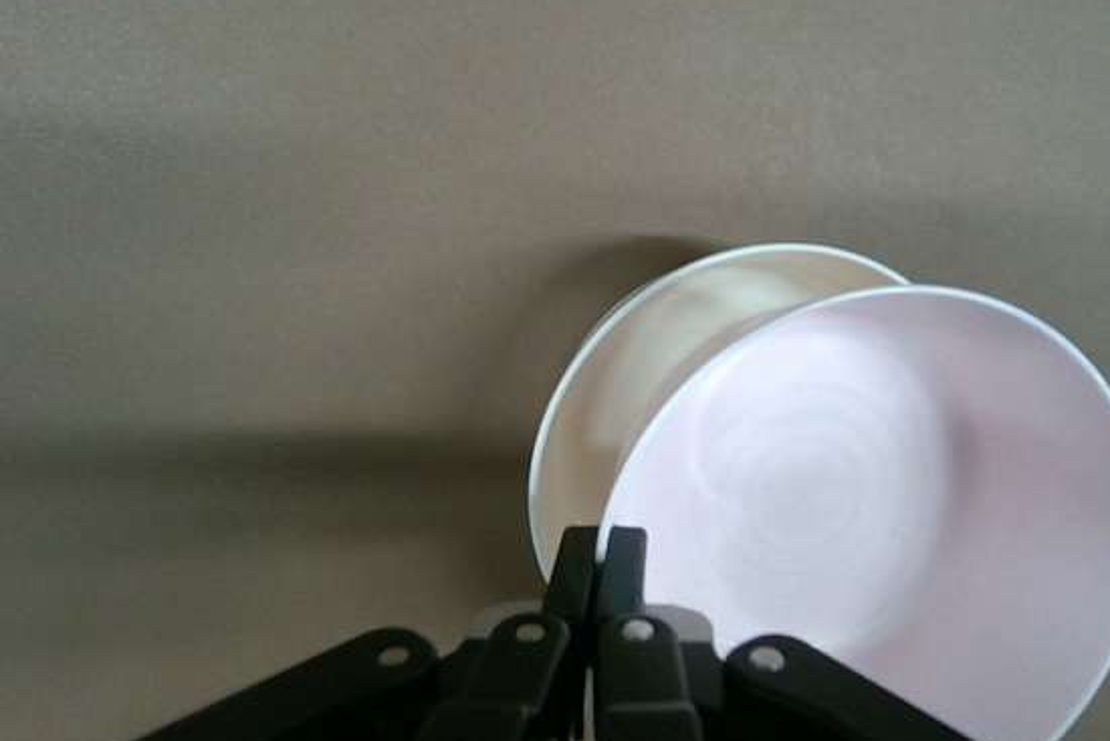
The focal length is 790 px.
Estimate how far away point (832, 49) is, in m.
0.217
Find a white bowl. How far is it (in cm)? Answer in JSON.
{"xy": [636, 384], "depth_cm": 20.5}
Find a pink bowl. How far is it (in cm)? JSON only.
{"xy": [909, 493], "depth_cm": 18.2}
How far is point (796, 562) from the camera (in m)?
0.185
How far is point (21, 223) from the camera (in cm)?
18.3
